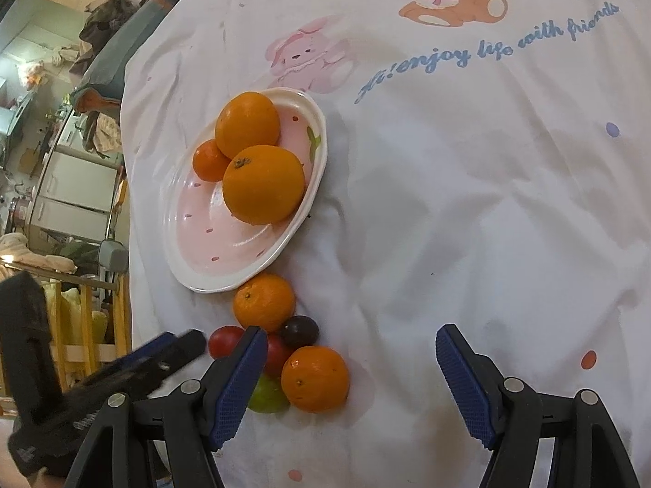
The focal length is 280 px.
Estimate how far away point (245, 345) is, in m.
0.096
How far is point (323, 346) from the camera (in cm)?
17.9
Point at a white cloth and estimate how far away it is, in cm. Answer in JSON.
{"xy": [500, 225], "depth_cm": 13.9}
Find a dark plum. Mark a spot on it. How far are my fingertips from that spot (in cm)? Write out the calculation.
Where the fingertips would meet: at (354, 334), depth ≈ 12.9 cm
Dark plum: at (299, 330), depth ≈ 17.6 cm
Ahead = object depth - fingertip depth = 17.6 - 12.9 = 4.7 cm
Right of the fingertips ≈ -3.5 cm
Down from the fingertips ≈ 1.1 cm
Total distance = √(ahead² + right² + down²) = √(4.7² + (-3.5)² + 1.1²) = 6.0 cm
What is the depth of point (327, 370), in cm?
15.3
